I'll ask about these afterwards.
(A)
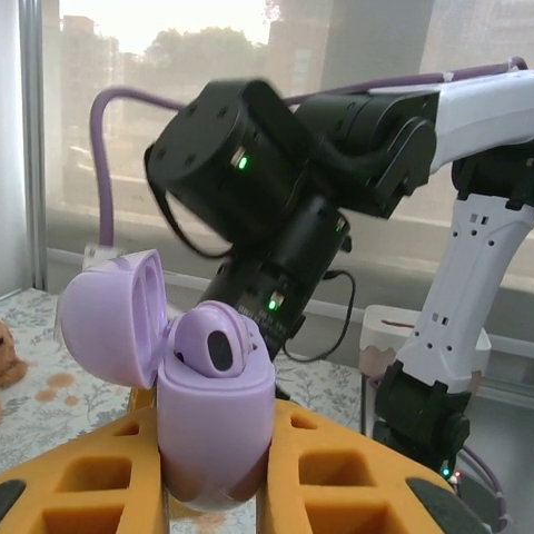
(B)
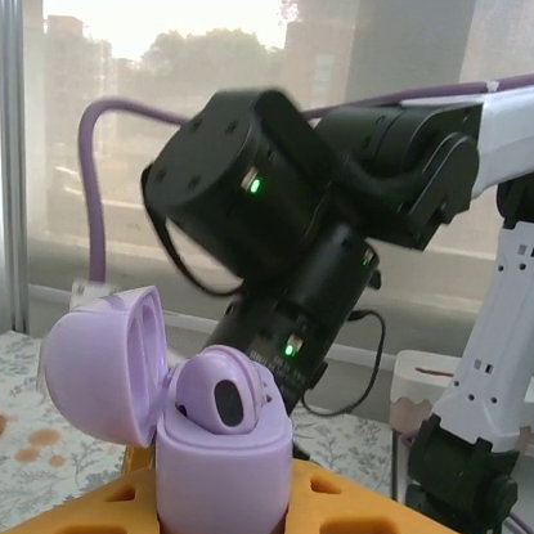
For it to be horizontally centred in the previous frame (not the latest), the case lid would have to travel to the right.
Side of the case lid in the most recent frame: left.
